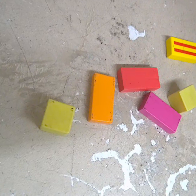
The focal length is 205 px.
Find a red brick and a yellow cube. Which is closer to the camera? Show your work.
Red brick: at (139, 80), depth ≈ 28.3 cm
Yellow cube: at (58, 117), depth ≈ 21.7 cm
Depths: 21.7 < 28.3
Closer to the camera: yellow cube
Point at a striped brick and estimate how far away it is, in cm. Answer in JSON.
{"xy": [183, 50], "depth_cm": 32.7}
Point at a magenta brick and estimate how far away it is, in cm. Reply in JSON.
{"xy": [160, 113], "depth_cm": 29.0}
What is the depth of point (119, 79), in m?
0.281
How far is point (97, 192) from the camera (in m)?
0.253
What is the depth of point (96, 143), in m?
0.262
